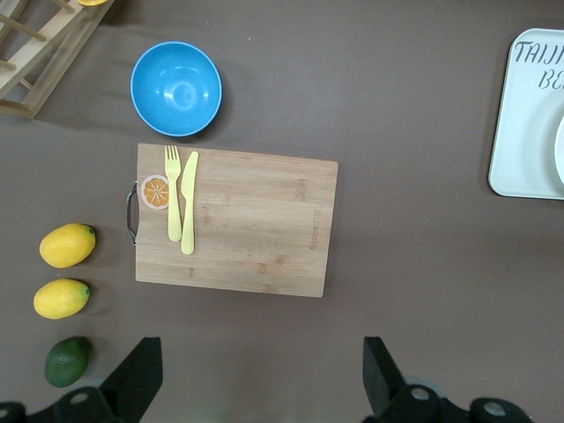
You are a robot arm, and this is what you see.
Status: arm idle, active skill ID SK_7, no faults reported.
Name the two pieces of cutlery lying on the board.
a fork and a knife
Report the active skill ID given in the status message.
SK_7
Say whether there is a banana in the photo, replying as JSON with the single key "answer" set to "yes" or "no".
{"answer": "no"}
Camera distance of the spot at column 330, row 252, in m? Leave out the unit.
0.602
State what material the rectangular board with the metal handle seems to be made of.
wood
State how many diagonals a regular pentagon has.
five
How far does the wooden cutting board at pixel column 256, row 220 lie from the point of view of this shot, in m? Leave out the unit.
0.577
